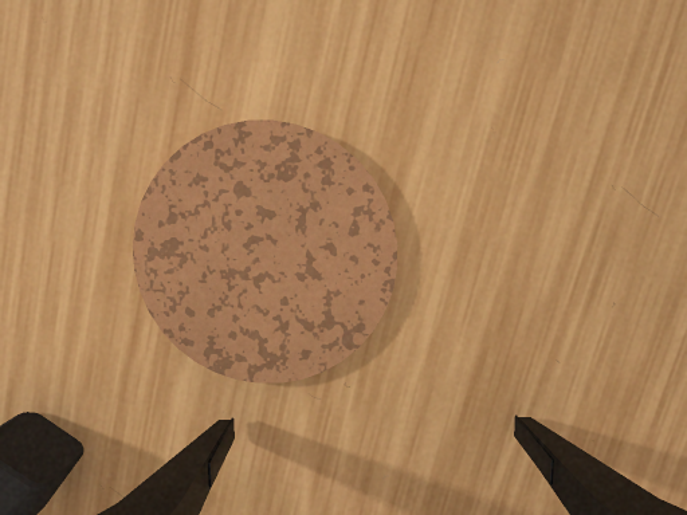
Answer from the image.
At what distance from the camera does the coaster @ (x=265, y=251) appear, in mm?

136 millimetres.

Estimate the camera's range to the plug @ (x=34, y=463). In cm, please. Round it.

13 centimetres.

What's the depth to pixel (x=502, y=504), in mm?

151 millimetres.

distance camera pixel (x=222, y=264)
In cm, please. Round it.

14 centimetres.

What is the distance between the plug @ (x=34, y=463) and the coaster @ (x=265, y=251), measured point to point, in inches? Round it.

4 inches.

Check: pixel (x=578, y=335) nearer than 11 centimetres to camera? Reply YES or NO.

NO.

